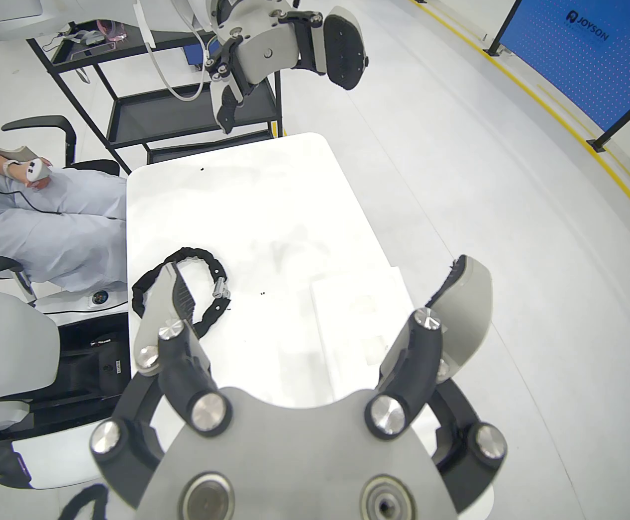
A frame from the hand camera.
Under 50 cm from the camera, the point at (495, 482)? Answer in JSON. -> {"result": false}
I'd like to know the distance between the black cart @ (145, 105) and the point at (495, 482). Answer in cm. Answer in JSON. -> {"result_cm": 226.6}
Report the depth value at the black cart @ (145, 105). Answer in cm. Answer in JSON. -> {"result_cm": 102.9}
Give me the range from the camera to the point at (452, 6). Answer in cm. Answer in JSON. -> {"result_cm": 268.5}
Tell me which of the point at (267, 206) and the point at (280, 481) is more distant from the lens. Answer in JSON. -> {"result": "point at (267, 206)"}
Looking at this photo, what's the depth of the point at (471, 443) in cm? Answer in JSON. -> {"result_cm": 6.7}
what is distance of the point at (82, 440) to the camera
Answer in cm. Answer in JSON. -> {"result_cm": 57.0}
